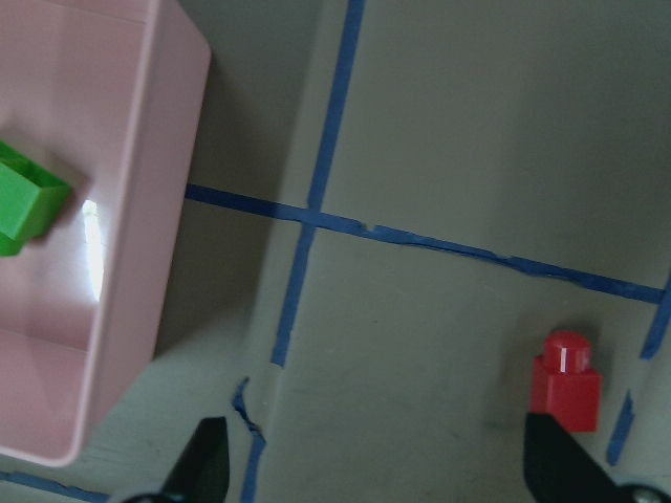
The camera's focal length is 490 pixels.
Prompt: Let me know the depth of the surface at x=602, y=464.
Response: 33 cm.

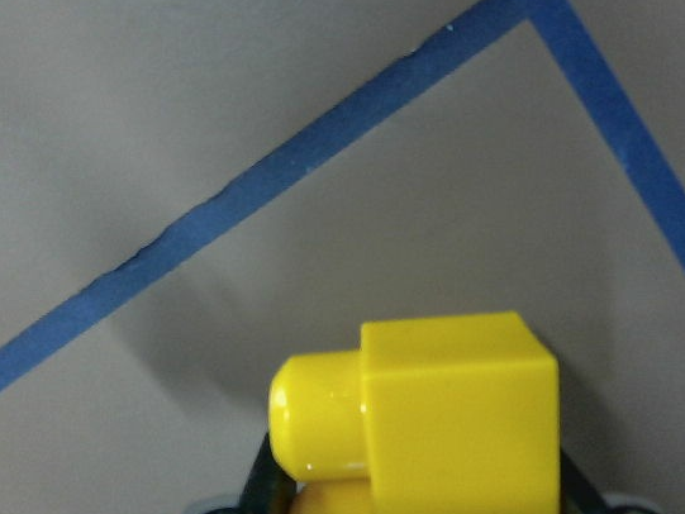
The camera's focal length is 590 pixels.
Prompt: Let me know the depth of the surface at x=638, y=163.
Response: 15 cm.

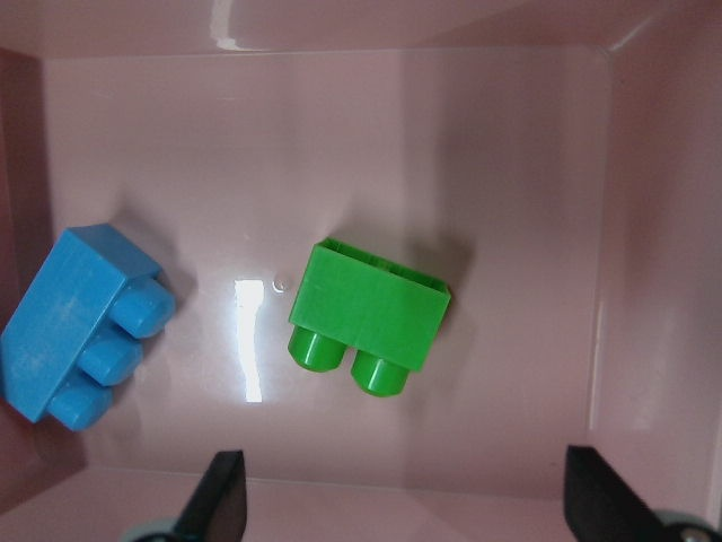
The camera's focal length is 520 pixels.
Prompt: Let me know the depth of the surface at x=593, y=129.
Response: 24 cm.

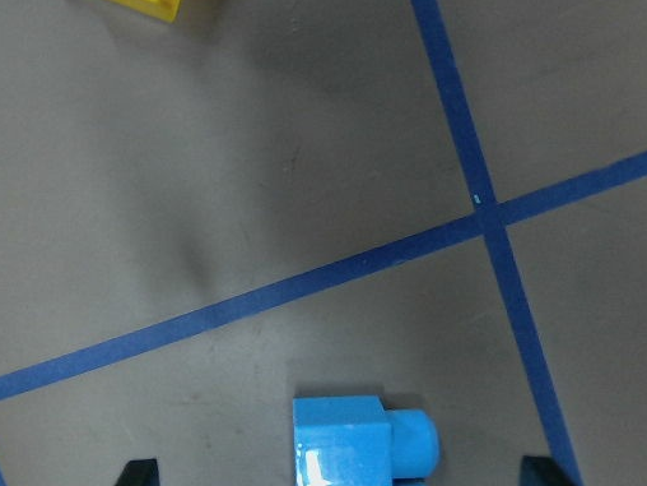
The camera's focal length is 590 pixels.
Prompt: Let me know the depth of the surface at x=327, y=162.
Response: 24 cm.

